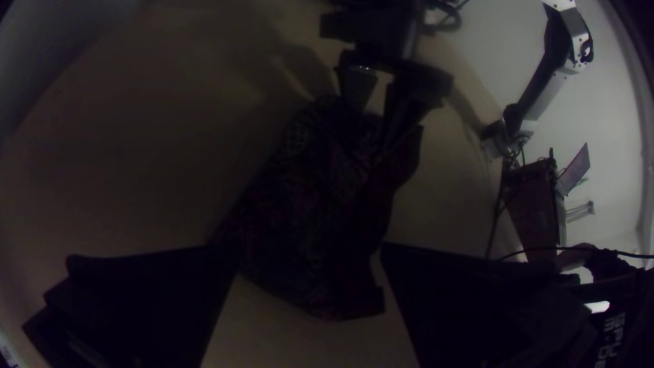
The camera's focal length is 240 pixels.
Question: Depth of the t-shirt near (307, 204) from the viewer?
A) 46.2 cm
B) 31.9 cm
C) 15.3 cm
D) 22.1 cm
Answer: D

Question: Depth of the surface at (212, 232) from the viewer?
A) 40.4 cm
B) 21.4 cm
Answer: B

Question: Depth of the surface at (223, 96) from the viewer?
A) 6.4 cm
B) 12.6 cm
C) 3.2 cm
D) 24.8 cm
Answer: D

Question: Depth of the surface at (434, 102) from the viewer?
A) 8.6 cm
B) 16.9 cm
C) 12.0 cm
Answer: B

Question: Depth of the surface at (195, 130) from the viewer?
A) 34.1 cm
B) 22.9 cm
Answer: B

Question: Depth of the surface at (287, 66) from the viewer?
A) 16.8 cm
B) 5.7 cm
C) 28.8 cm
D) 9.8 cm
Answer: C

